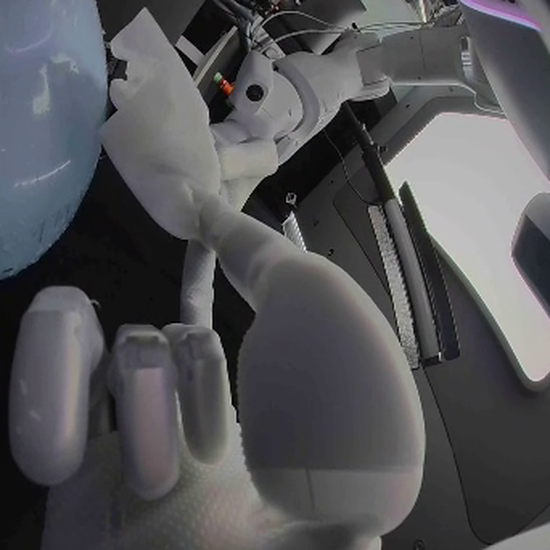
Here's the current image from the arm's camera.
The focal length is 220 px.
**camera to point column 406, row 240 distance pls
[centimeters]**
51.7 centimeters.

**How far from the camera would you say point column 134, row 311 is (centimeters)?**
62.9 centimeters.

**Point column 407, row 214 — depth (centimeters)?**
51.4 centimeters.

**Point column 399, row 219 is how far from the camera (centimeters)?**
53.6 centimeters.

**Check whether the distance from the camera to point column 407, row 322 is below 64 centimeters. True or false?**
True.

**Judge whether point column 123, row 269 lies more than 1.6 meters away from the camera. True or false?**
False.

